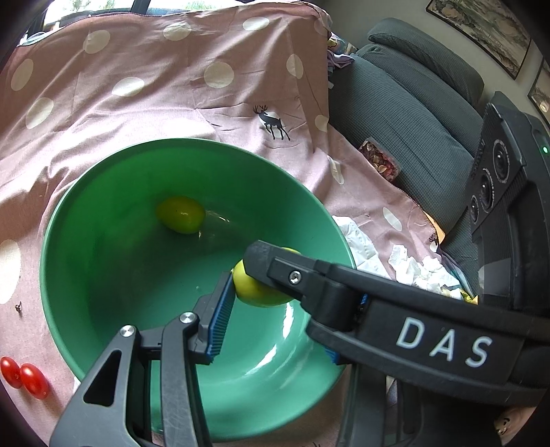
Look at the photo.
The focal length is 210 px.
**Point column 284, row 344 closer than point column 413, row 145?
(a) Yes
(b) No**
a

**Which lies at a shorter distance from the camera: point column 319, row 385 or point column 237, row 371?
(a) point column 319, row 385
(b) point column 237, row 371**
a

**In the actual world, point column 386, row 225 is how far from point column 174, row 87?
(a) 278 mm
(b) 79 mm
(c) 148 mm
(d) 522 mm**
d

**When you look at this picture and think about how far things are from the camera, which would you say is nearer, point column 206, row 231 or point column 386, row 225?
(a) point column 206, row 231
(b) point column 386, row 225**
a

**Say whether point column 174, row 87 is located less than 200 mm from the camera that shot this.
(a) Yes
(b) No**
b

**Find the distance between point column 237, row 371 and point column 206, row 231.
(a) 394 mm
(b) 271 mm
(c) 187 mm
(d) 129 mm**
d

